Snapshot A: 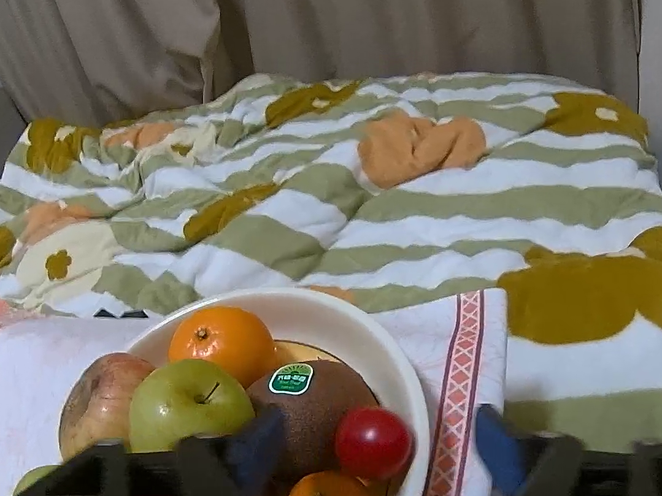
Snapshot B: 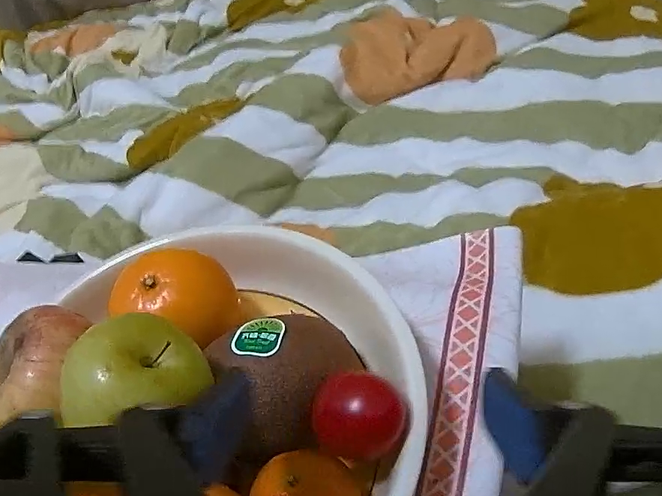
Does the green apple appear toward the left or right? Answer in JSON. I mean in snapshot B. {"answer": "left"}
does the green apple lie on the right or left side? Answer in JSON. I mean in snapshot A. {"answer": "left"}
